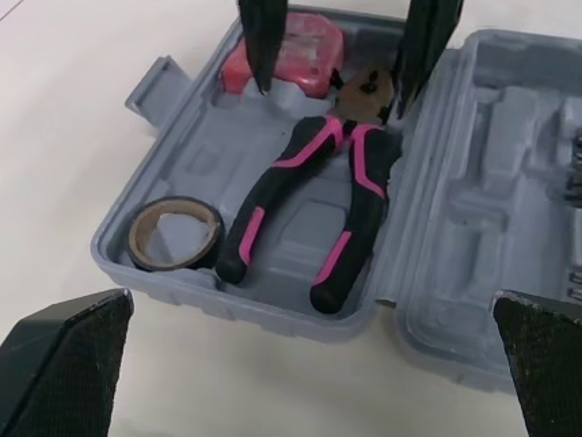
Question: Which of the pliers @ (364, 99) or the tape roll @ (183, 205) sits with a smaller gap to the image's lower border?
Answer: The tape roll

Question: A scanner reads this picture one horizontal line at a time, beginning with the bottom line. Which of the pliers @ (364, 99) or the tape roll @ (183, 205) does it reach first?
Answer: The tape roll

Question: Tap the pliers @ (364, 99) on its left side, camera view. Does the pliers @ (364, 99) end up farther or closer, relative to the tape roll @ (183, 205)?
Answer: Farther

Question: If the pliers @ (364, 99) were exchanged with the tape roll @ (183, 205), would the pliers @ (364, 99) have to travel leftward in the camera's view?
Answer: Yes

